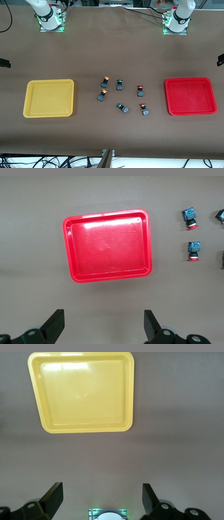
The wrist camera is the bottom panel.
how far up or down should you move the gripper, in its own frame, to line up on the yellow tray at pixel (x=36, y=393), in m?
up: 0.169
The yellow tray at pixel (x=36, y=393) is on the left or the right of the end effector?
left
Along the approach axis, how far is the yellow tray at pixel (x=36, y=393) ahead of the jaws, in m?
0.314
